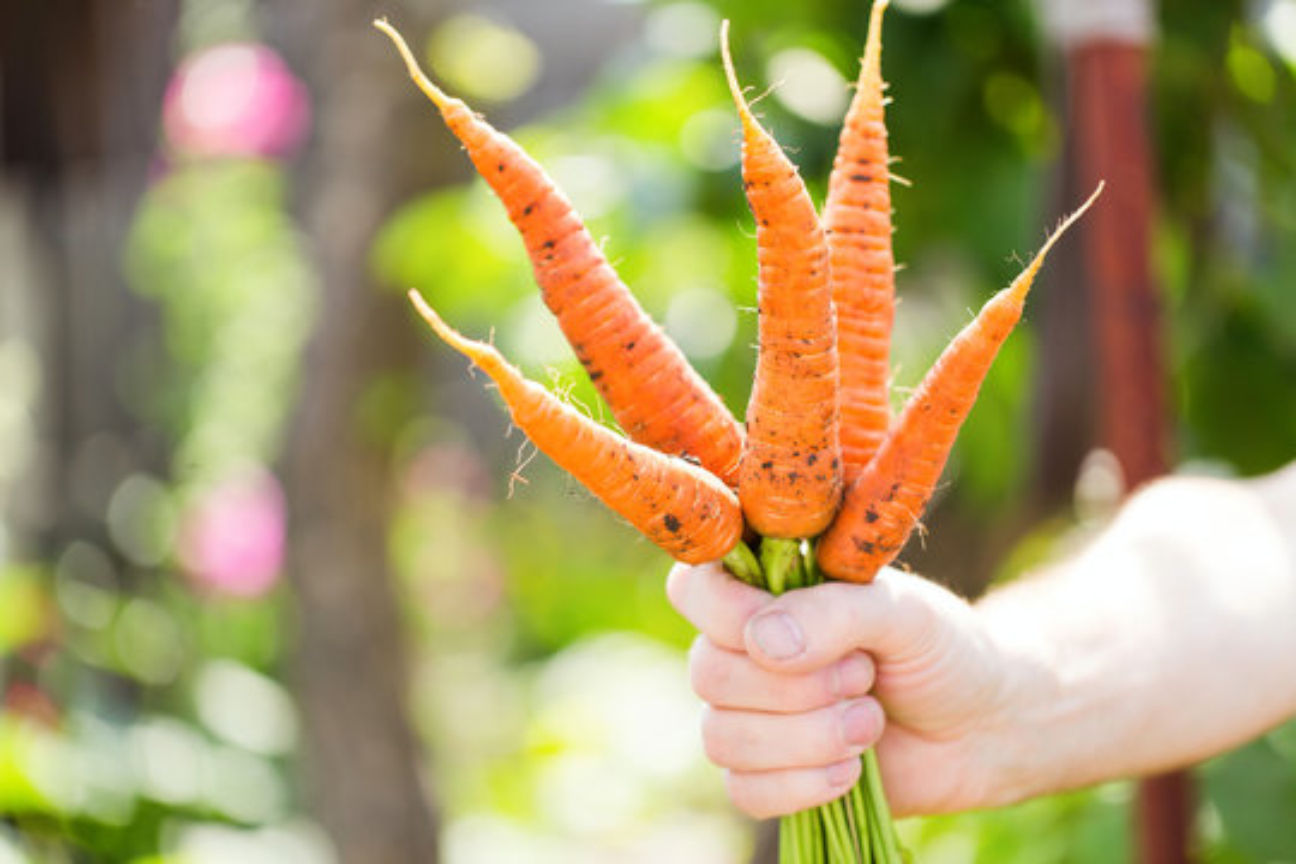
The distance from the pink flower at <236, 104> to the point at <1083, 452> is 3.1 ft.
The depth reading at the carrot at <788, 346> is 1.7 ft.
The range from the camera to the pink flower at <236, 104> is 5.6 ft.
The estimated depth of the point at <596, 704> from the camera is 5.9 ft.
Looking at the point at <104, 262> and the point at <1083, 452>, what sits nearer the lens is the point at <1083, 452>.
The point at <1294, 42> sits 2.9 ft from the camera.
